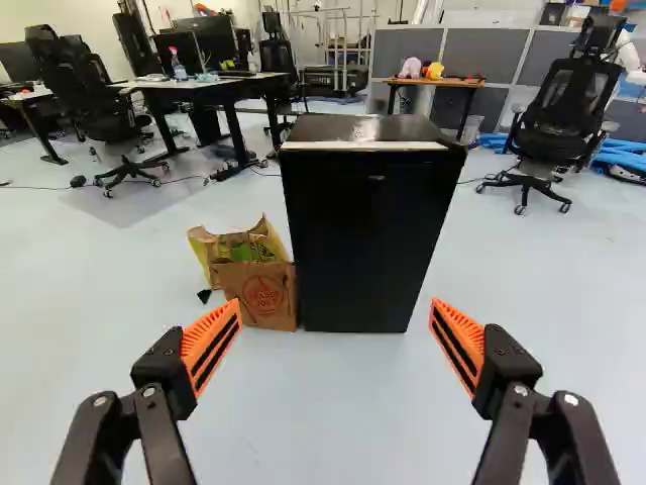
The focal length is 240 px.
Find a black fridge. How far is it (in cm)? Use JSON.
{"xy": [368, 181], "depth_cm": 60.8}
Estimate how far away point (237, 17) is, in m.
5.80
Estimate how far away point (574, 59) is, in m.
1.30
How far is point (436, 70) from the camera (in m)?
2.52
